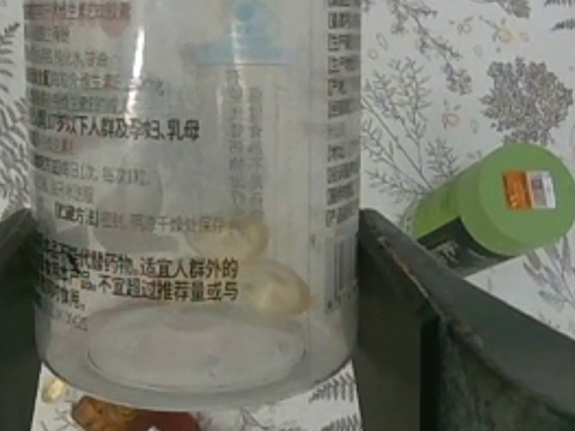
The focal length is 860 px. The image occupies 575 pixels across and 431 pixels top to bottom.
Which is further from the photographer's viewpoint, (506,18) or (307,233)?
(506,18)

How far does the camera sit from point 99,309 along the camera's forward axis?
114 millimetres

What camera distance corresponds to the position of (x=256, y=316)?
11.5cm

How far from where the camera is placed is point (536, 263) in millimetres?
521

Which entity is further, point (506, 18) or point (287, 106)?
point (506, 18)

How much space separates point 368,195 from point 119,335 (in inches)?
15.73

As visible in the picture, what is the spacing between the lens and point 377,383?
12.6cm

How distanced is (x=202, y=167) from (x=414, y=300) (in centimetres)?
3.1

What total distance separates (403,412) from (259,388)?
0.78 inches

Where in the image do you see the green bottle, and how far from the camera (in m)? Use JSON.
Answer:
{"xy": [493, 204], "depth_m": 0.406}

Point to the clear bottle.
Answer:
[193,27]

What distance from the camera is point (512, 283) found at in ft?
1.69

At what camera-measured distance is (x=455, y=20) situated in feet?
1.80

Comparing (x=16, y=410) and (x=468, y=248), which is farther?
(x=468, y=248)

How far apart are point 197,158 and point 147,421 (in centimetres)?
33.8

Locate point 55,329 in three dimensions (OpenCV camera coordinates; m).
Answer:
(-0.033, 0.016, 0.120)

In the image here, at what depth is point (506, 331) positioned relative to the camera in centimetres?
9.5

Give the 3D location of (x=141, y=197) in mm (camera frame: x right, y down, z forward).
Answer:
(-19, -2, 110)

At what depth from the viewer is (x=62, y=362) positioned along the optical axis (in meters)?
0.12
